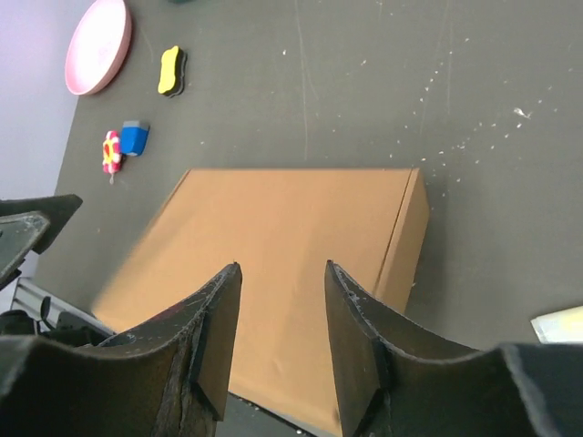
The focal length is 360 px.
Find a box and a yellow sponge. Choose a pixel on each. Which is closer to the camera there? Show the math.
Box: at (278, 222), depth ~ 28.8 cm
Yellow sponge: at (170, 86), depth ~ 52.1 cm
Comparison: 28.8 < 52.1
Closer to the camera: box
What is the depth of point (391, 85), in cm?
35.0
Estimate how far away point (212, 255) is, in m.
0.306
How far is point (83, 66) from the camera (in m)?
0.700
